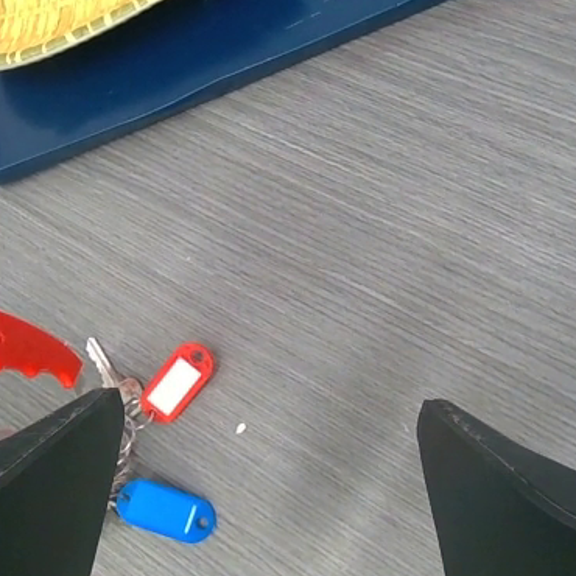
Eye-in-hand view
Input: Which side, left or right, should the arm veer to deliberately nudge the red tag near (175, 382)?
(A) left (B) right
Output: A
Input: If you ran np.flipud on the photo, which side would the red tag near (175, 382) appear on, left or right?
(A) left (B) right
Output: A
Input: Would a gripper entering from the right border of the photo reach the blue tag near (164, 512) sooner than one entering from the left border?
(A) no (B) yes
Output: A
Input: Swiping the blue tag near (164, 512) away from the gripper: left or right, from the camera's view?
(A) right (B) left
Output: B
